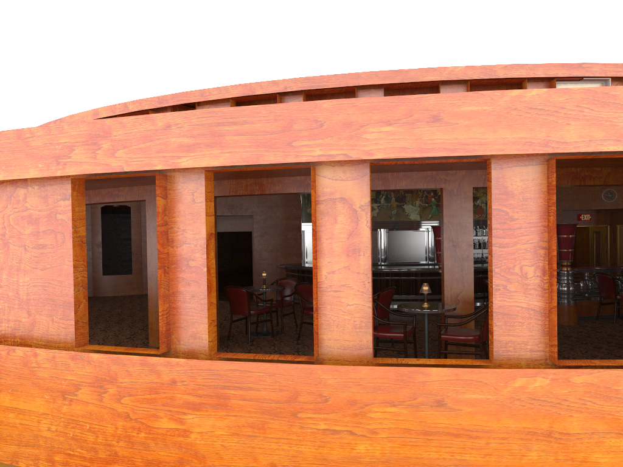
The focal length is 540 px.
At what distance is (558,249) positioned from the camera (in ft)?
28.6

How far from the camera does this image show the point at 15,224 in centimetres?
502

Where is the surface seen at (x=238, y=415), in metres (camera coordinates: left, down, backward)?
(0.55, 1.31, -4.05)

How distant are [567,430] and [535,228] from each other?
1402 millimetres

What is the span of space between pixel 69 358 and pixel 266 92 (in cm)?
399

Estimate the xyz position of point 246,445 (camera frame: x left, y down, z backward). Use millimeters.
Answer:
(489, 1530, -4036)

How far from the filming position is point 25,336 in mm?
4997

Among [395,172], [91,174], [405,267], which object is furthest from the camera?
[405,267]

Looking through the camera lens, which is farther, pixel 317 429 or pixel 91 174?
pixel 91 174

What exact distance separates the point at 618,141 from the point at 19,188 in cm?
495

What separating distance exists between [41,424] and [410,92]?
18.3 ft

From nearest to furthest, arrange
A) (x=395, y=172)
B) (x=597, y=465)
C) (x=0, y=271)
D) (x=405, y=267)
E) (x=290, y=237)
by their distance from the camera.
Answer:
(x=597, y=465) < (x=0, y=271) < (x=395, y=172) < (x=405, y=267) < (x=290, y=237)

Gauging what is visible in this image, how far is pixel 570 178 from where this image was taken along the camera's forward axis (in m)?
6.27

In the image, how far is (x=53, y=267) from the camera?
190 inches

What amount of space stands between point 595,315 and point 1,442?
28.7 ft

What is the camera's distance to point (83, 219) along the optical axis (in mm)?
4655

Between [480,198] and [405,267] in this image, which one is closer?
[405,267]

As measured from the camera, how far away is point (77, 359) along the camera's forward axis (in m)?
4.47

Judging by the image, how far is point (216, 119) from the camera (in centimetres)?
403

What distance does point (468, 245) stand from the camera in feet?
20.7

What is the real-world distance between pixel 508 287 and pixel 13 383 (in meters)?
4.25

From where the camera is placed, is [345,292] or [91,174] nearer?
[345,292]

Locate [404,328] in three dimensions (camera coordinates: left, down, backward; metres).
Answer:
(-0.99, 0.94, -5.78)
